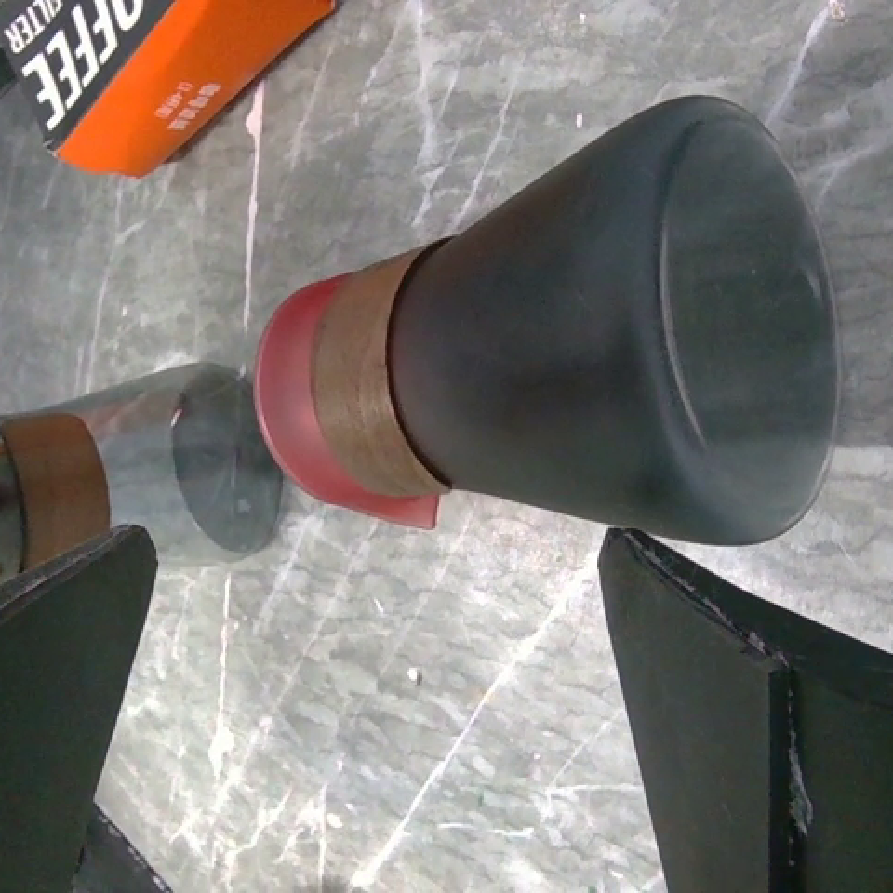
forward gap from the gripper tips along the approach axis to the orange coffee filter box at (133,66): 208 mm
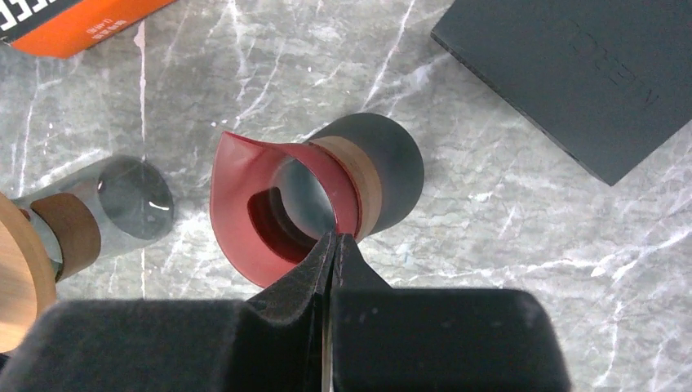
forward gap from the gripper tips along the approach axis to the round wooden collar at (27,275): 10 mm
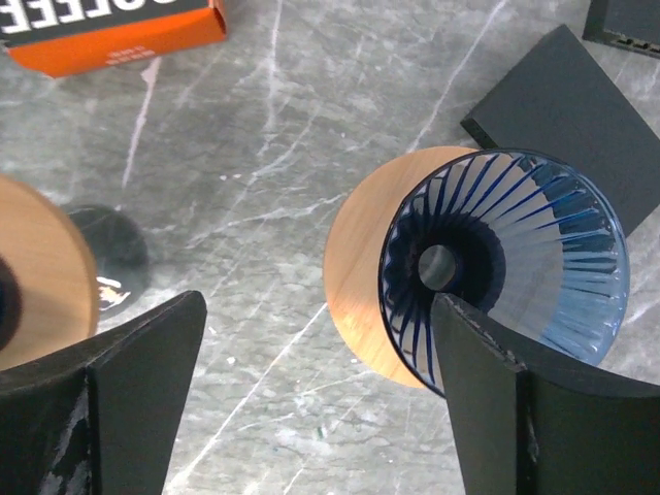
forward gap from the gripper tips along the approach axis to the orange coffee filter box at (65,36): 194 mm
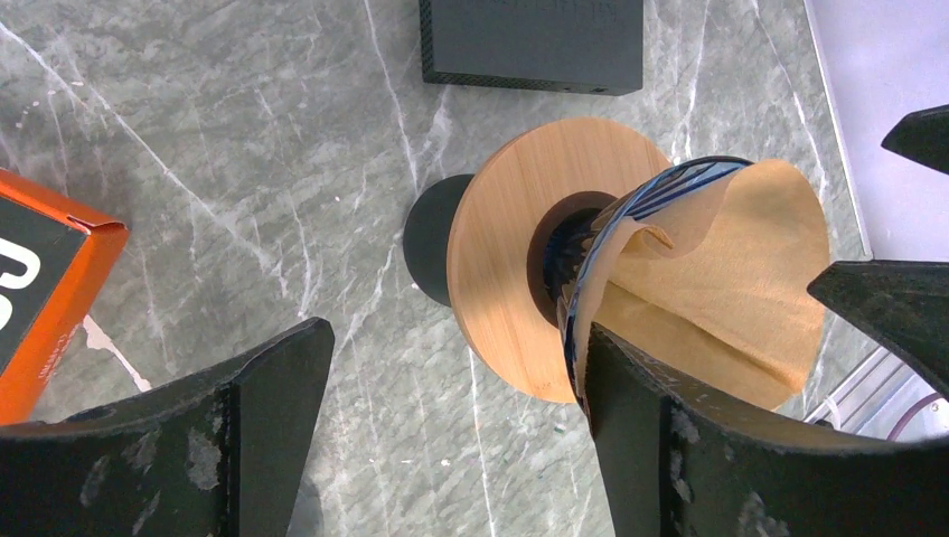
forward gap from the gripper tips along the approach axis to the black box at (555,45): 235 mm
